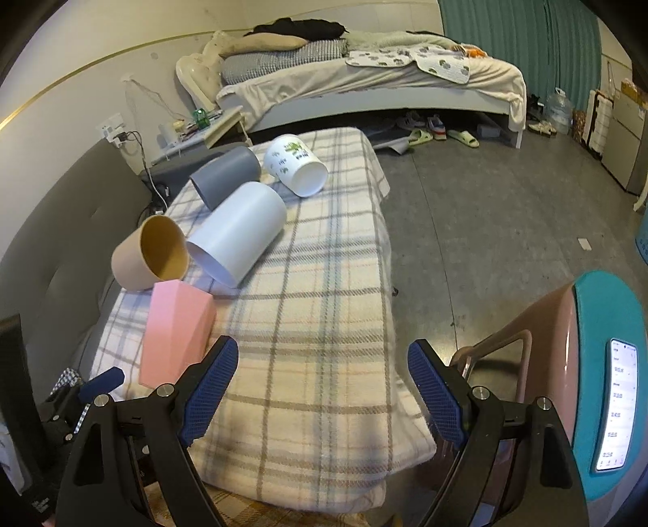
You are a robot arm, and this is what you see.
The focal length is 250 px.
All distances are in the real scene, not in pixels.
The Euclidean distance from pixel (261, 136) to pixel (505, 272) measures 164.3 cm.
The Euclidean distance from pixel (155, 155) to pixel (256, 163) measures 114.9 cm.
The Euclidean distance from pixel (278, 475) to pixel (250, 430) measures 4.2 cm.
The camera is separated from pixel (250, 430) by 15.8 cm.
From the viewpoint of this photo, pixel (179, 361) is 16.7 cm away.
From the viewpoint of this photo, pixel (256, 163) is 34.9 cm away.
